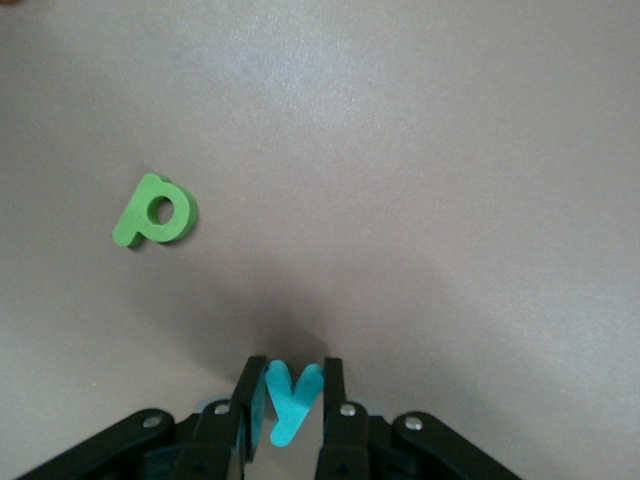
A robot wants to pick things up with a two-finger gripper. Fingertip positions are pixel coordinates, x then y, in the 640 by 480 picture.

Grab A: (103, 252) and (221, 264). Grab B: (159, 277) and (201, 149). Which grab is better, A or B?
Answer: B

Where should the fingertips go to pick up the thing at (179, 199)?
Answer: [[112, 188], [209, 250]]

